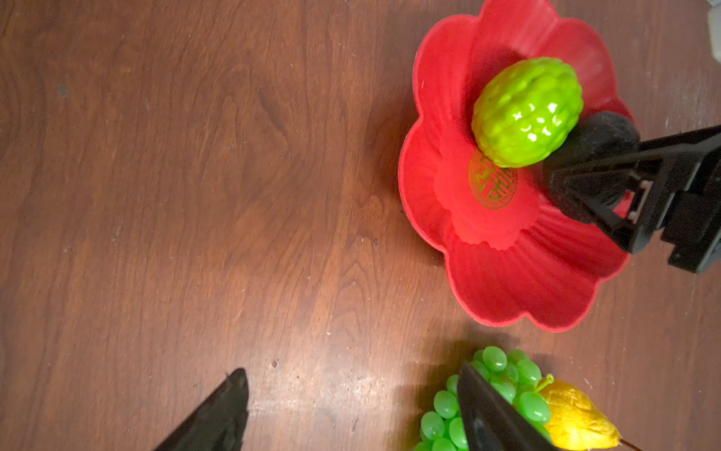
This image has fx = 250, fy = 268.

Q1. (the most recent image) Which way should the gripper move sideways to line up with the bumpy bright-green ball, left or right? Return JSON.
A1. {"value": "right"}

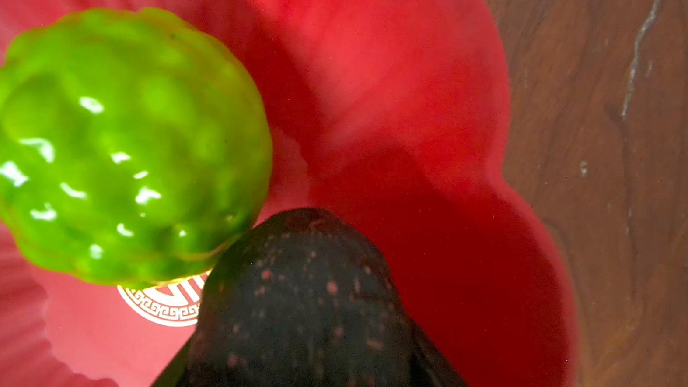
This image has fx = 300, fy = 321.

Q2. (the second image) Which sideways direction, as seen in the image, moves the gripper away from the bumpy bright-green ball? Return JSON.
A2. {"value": "right"}

